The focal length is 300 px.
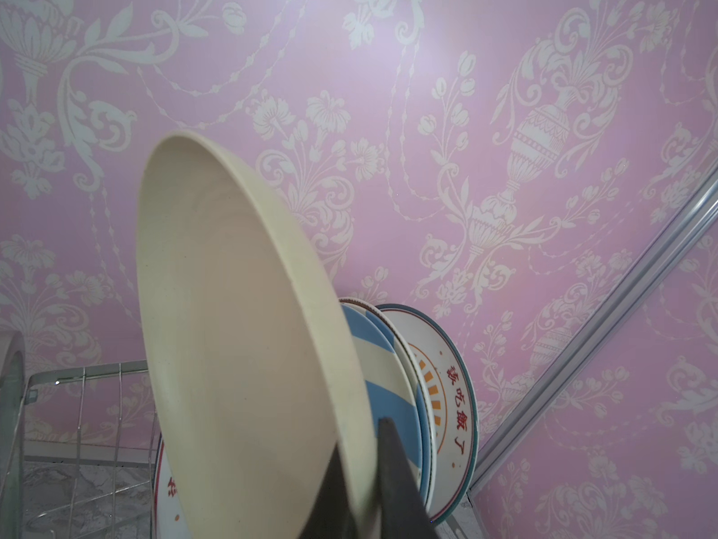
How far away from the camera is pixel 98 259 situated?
1.275ft

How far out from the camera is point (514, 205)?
0.45 metres

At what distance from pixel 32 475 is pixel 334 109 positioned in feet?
2.08

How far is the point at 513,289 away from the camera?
0.52 metres

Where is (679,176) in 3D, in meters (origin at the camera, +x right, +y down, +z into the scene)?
(0.514, -0.139, 0.468)

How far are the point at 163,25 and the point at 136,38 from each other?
0.098 ft

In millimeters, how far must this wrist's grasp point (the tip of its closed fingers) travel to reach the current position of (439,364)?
206

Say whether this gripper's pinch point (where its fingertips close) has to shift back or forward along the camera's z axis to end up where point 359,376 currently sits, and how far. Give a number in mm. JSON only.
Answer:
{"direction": "back", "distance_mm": 25}

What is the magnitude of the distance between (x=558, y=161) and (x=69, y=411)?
32.23 inches

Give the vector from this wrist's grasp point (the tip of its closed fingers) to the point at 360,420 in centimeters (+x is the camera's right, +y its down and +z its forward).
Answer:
(-0.1, -1.7, -2.8)

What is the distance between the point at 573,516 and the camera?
22.06 inches

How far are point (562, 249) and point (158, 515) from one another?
1.964 ft

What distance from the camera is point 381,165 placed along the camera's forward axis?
0.39m

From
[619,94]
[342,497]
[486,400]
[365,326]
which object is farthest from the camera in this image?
[486,400]

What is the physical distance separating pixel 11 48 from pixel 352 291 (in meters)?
0.43

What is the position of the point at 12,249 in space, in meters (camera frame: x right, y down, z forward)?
(-0.411, -0.023, 0.367)

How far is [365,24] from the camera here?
322 mm

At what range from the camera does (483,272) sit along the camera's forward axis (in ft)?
1.63

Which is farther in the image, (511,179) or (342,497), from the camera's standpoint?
(511,179)

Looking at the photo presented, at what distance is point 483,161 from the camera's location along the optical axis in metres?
0.41

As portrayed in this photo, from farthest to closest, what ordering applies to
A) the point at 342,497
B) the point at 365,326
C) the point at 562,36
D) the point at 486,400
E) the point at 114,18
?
the point at 486,400 > the point at 562,36 > the point at 114,18 > the point at 365,326 > the point at 342,497

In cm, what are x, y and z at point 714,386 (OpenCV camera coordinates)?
(52.7, 16.2, 43.8)

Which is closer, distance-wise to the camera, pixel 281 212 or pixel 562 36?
pixel 281 212

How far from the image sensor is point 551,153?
419 mm

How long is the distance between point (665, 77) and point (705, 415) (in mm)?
460

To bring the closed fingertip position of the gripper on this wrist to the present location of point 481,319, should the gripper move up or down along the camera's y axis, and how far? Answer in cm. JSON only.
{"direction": "down", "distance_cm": 3.6}

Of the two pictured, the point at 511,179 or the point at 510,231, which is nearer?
the point at 511,179
